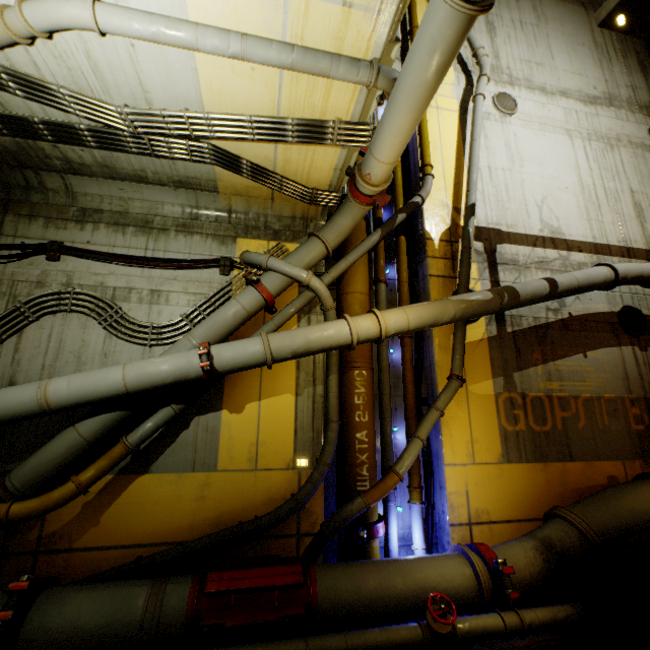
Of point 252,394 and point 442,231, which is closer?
point 252,394

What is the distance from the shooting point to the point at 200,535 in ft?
17.4

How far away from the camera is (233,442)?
18.9 feet

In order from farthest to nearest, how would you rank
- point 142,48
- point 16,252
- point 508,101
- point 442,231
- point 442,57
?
point 508,101 > point 442,231 > point 16,252 > point 142,48 > point 442,57

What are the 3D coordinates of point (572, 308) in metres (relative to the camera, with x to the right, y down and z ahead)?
(6.12, -0.41, 8.04)

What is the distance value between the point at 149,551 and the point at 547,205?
11684mm

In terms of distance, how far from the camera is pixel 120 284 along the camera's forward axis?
19.9ft

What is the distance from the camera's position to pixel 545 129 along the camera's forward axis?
375 inches

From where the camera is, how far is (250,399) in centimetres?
600

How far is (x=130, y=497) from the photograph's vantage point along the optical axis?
5262 mm

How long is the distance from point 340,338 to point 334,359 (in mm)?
955

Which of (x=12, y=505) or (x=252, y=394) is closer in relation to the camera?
(x=12, y=505)

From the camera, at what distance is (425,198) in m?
7.52

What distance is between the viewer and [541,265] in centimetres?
820

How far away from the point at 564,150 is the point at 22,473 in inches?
555

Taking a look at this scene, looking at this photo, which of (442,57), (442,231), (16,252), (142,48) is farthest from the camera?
(442,231)

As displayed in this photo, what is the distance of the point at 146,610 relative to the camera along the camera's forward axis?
3975mm

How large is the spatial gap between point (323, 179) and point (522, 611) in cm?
740

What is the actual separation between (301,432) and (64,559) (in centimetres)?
398

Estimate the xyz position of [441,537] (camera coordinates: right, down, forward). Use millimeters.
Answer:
(2268, 4151, 6340)

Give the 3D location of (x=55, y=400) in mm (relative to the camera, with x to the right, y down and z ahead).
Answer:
(-3620, 1016, 4363)

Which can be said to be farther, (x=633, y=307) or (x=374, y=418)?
(x=633, y=307)

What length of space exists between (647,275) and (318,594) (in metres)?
9.06
